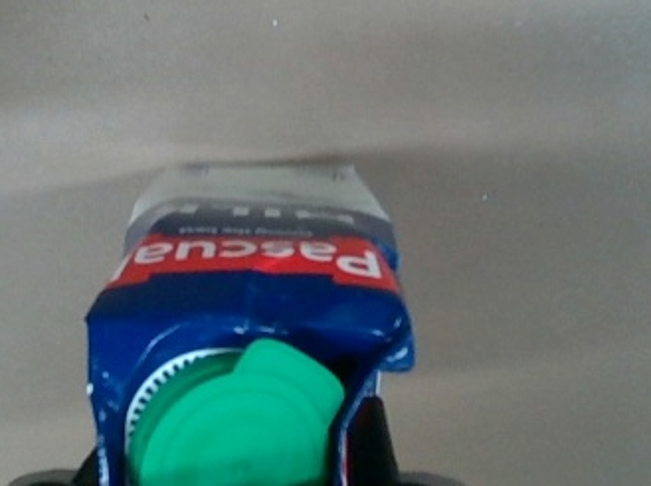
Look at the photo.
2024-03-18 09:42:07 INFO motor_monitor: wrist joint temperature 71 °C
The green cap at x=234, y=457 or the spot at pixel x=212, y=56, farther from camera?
the spot at pixel x=212, y=56
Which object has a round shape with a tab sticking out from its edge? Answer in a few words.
A screw cap
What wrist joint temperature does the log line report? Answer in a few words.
71 °C
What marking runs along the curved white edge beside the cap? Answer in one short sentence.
It has a row of small, evenly spaced ridges.
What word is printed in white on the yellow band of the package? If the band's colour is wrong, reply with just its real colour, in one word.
Red
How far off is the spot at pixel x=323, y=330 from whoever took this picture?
122 mm
